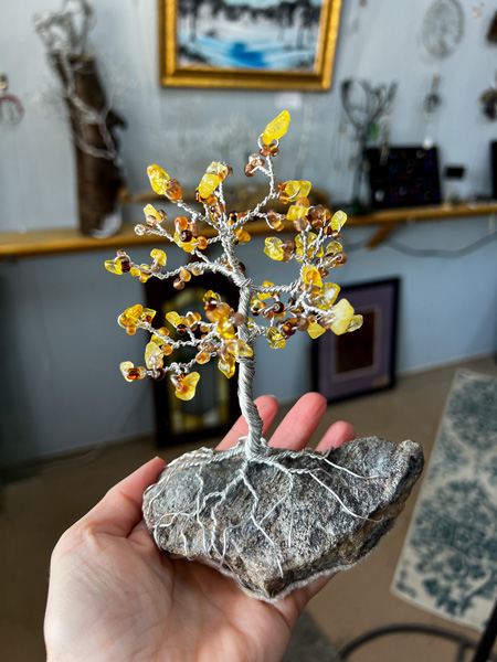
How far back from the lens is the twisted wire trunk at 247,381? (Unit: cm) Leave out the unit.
26
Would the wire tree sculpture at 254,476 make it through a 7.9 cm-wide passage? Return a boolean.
False
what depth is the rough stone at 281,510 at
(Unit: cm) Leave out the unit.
26
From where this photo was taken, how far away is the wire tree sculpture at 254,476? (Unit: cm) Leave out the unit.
27
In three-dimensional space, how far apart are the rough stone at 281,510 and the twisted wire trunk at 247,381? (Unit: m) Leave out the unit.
0.05
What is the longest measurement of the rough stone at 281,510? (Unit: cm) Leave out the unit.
10
